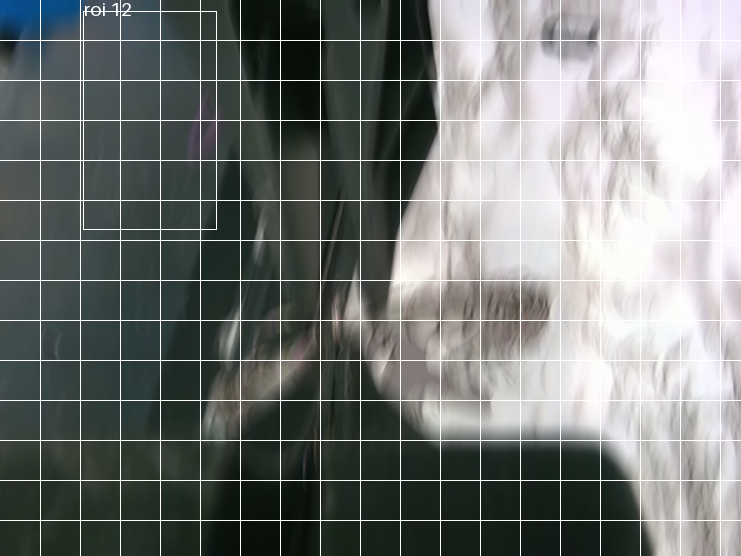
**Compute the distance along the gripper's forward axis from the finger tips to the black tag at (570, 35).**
37.3 centimeters

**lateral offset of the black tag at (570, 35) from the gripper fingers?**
19.4 centimeters to the right

